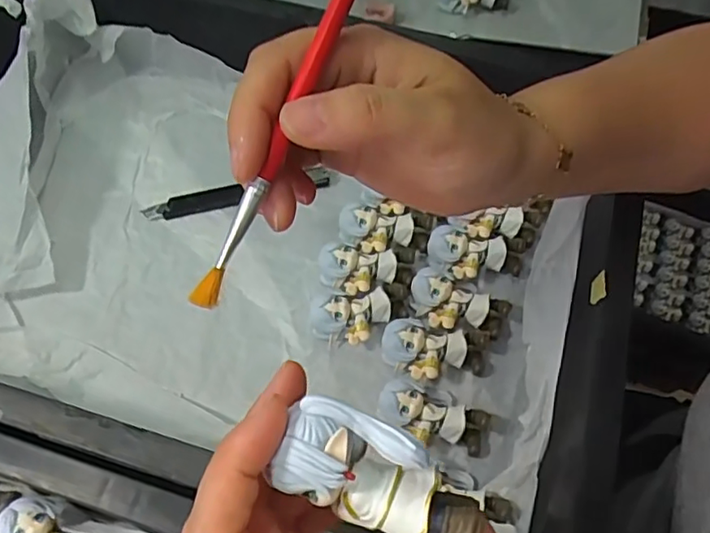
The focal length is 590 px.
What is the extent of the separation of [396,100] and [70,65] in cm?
38.4

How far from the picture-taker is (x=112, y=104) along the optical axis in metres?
0.45

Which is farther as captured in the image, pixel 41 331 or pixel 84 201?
pixel 84 201

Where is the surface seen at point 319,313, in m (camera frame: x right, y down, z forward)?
(-0.022, 0.029, 0.363)

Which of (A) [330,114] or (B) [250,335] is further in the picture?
(B) [250,335]

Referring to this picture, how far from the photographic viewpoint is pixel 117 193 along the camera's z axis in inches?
16.77

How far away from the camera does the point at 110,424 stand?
10.63 inches

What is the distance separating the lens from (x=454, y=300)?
0.37 m

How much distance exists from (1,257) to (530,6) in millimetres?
493

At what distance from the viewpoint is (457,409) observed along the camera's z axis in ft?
1.11

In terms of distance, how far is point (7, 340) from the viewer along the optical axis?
37.2 centimetres

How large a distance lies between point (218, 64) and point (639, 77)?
29.4cm

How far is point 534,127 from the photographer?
22.0 cm

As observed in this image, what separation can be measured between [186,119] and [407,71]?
0.31m

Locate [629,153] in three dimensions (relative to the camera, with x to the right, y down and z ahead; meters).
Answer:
(0.125, -0.051, 0.266)

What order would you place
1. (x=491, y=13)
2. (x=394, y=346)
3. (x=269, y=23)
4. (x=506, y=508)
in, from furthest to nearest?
(x=491, y=13) → (x=269, y=23) → (x=394, y=346) → (x=506, y=508)

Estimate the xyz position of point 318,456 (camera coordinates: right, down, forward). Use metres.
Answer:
(-0.010, 0.050, 0.156)

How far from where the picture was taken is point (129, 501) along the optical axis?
256 mm

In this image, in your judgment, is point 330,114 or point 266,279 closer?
point 330,114

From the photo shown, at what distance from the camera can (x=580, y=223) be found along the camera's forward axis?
33.3 cm

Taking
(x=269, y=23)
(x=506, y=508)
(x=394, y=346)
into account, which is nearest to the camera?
(x=506, y=508)

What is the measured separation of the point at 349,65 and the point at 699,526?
8.82 inches

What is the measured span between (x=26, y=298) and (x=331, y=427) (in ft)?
1.02
